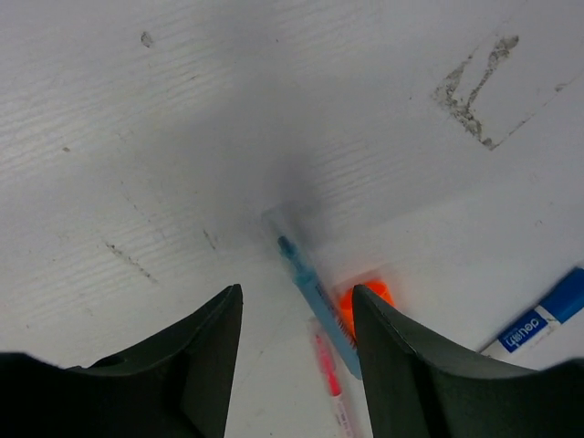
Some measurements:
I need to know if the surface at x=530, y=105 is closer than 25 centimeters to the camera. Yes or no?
Yes
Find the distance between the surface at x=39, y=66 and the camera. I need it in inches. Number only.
5.1
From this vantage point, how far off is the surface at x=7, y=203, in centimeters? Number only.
14.7
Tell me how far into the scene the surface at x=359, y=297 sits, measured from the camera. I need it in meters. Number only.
0.132
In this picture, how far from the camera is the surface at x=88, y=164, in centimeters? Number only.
14.5
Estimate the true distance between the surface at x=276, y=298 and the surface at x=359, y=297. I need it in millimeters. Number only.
65
